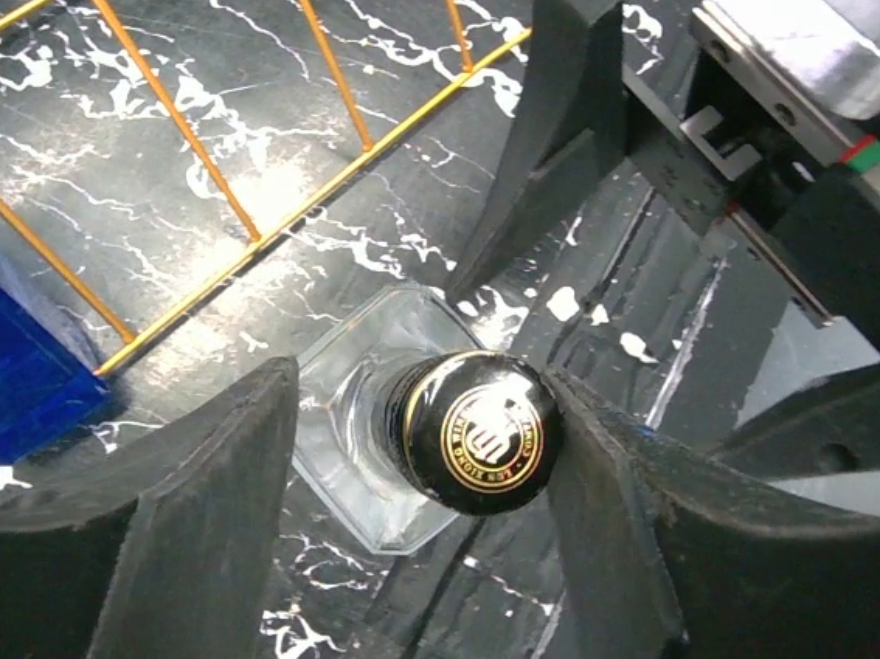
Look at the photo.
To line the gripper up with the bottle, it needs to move 3 mm to the right.
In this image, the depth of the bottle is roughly 106 mm.
